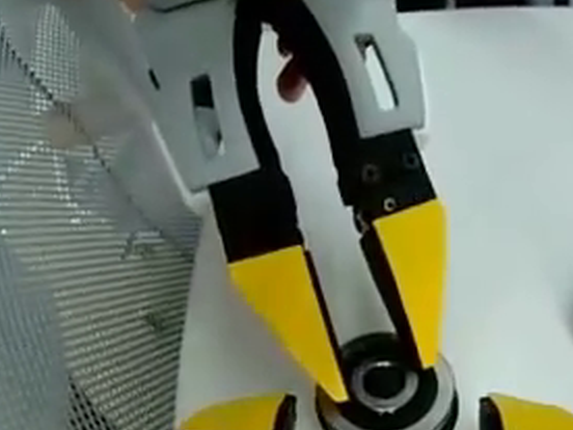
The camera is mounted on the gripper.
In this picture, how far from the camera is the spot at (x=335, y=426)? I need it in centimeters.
Approximately 11.5 centimeters.
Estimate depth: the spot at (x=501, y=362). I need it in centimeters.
Approximately 13.5 centimeters.
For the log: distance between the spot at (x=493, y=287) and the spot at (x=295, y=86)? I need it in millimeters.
Approximately 116 millimeters.
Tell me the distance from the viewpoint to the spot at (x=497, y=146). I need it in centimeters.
Approximately 24.2 centimeters.
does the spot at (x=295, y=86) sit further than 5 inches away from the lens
Yes.
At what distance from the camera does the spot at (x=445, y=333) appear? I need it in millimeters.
Approximately 151 millimeters.
